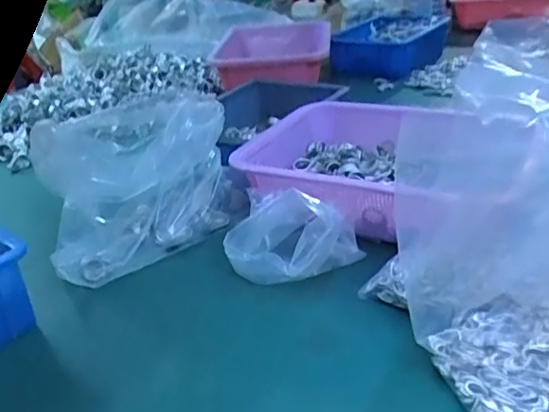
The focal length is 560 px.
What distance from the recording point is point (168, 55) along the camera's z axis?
128.1 cm

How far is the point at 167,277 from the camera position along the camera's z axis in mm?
573

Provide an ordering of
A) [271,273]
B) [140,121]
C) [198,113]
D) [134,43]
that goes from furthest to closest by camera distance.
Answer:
[134,43]
[140,121]
[198,113]
[271,273]

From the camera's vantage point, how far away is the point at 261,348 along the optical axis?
0.47 m

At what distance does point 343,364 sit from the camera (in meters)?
0.45

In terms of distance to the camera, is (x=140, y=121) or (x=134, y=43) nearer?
(x=140, y=121)

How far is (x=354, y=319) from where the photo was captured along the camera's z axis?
1.605 ft

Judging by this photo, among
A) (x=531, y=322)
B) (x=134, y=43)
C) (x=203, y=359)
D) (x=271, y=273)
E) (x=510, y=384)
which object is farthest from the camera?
(x=134, y=43)

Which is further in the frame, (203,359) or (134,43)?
(134,43)

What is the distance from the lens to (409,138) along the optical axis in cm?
66.3

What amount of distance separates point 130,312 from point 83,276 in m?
0.08

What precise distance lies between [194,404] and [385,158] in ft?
1.28

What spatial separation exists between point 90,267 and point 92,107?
0.48 metres

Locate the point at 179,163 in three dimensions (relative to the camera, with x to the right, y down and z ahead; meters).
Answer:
(-0.109, -0.048, 0.635)

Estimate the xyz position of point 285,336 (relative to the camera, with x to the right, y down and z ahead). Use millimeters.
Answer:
(9, 113, 478)

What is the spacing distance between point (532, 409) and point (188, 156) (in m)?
0.43

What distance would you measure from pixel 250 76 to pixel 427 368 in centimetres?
80.8

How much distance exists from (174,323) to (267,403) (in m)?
0.13

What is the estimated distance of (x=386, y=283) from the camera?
1.608 ft

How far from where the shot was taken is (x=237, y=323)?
19.59 inches

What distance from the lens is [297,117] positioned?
2.327 ft

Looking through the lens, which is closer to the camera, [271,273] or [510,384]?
[510,384]

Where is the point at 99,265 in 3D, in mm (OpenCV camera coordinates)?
(-181, 61, 578)
